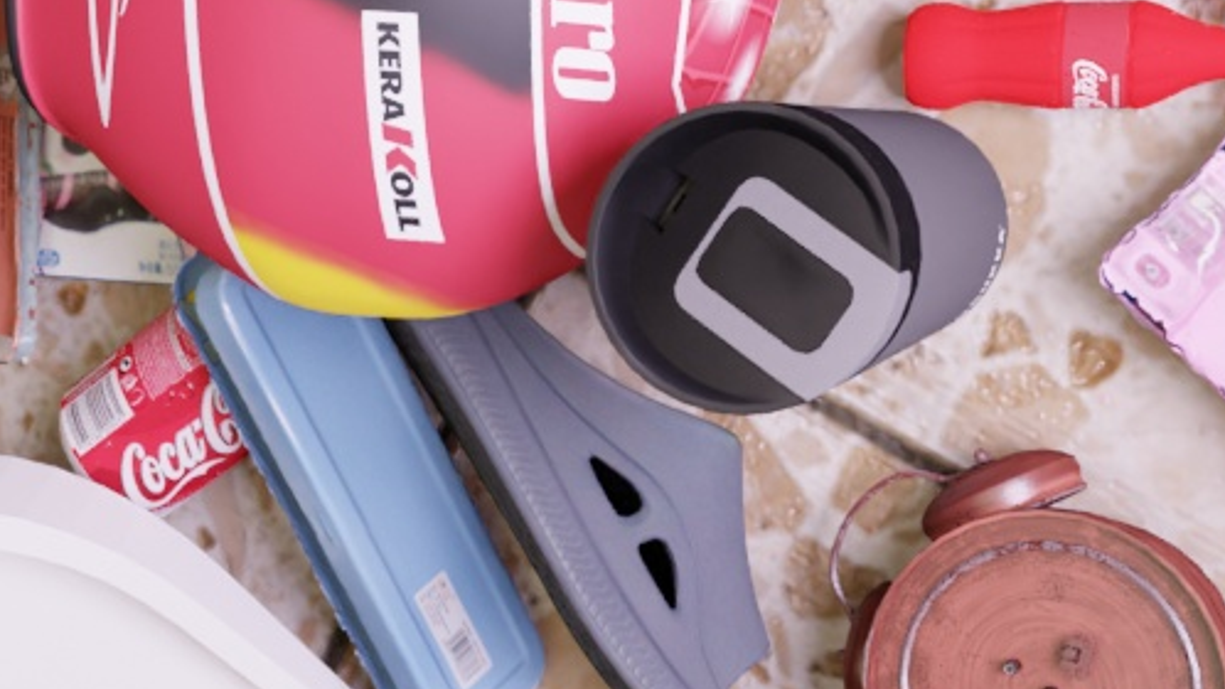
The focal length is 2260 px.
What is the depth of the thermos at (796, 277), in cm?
69.2
